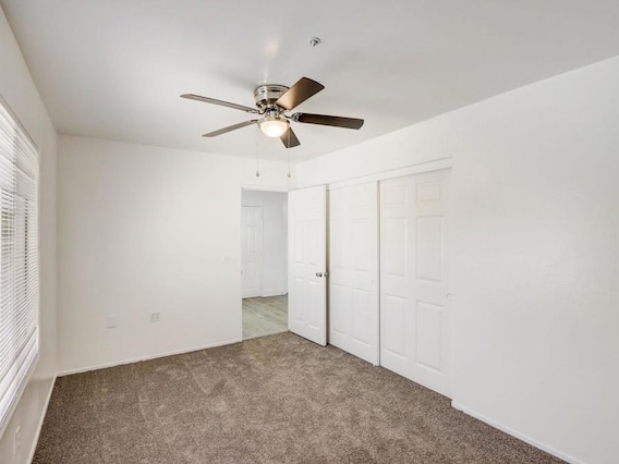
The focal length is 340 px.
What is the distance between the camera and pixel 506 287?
2500 mm

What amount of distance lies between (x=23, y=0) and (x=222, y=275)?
3294 millimetres

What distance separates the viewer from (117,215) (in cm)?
372

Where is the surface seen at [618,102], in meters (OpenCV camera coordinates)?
(1.82, -0.76, 1.99)

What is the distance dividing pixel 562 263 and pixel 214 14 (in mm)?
2526

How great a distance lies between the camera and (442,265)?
3.07 meters

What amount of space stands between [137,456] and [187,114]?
2.58m

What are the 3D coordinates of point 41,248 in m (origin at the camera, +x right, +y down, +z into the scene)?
(-2.08, 0.13, 2.59)

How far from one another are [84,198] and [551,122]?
4.24 m

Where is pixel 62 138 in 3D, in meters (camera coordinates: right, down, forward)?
(-2.56, -0.96, 3.46)

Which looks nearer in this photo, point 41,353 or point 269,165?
point 41,353

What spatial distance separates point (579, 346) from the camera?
2.12 m

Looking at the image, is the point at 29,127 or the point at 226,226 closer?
the point at 29,127

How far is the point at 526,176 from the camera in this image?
2397 millimetres

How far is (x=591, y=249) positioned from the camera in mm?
2092

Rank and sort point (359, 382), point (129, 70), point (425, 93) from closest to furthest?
point (129, 70)
point (425, 93)
point (359, 382)

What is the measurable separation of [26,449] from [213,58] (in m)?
2.62

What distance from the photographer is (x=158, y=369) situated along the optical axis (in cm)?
356

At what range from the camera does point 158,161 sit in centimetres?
395

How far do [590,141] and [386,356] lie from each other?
2593 millimetres

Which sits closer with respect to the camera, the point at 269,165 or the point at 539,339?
the point at 539,339

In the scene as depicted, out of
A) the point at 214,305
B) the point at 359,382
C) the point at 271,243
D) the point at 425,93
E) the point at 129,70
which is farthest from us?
the point at 271,243

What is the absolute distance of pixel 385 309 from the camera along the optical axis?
3.62m
